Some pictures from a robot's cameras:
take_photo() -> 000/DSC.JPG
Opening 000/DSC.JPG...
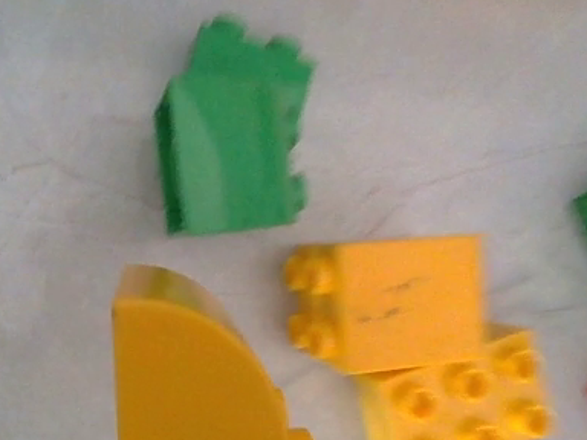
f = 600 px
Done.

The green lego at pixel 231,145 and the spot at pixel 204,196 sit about 0.5 inches from each other.
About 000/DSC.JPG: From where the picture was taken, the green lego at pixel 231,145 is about 4.9 inches away.
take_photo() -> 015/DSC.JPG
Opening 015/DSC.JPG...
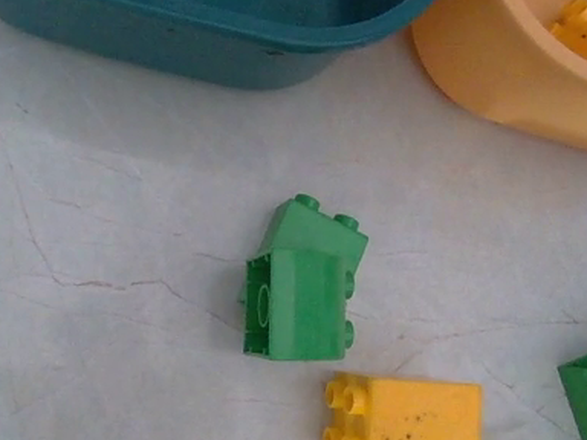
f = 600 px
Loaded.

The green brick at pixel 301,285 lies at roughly 6.8 inches from the camera.
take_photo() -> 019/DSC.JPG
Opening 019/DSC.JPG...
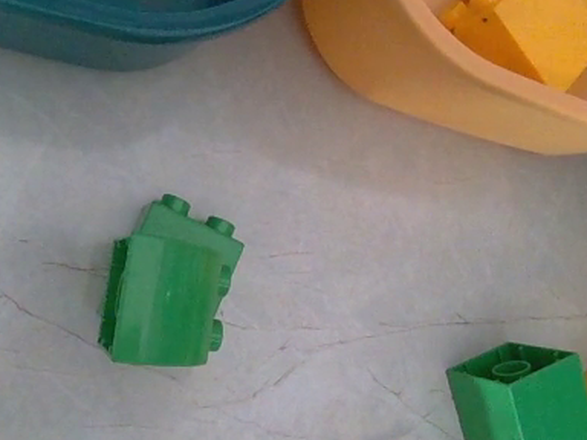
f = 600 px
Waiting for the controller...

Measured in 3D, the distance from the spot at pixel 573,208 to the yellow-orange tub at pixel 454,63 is 5.2 inches.
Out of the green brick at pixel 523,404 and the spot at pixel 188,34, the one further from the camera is the green brick at pixel 523,404.
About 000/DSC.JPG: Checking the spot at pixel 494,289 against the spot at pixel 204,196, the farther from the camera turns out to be the spot at pixel 494,289.
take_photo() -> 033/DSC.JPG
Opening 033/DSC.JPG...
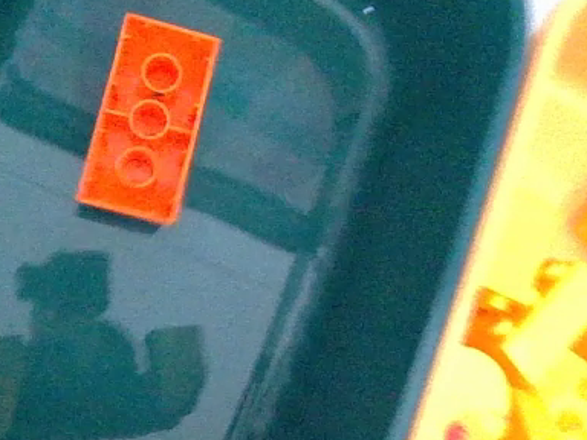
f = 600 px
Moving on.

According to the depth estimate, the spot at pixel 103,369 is 7.9 inches from the camera.
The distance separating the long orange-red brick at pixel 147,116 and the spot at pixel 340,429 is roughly 4.7 inches.
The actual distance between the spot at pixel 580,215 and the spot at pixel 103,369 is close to 8.4 inches.
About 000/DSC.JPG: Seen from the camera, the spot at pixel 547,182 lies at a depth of 7.9 inches.
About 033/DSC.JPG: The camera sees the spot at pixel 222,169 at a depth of 8.8 inches.
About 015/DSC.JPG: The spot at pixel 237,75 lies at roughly 7.9 inches from the camera.
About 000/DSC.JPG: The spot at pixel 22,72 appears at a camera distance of 5.9 inches.
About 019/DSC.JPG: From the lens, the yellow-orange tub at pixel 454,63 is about 6.2 inches away.
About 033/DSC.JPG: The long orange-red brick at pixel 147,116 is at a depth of 7.8 inches.
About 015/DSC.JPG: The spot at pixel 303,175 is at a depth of 8.9 inches.
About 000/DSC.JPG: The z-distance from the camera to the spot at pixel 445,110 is 7.5 inches.
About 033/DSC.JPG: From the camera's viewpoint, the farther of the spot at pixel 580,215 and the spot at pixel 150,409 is the spot at pixel 580,215.
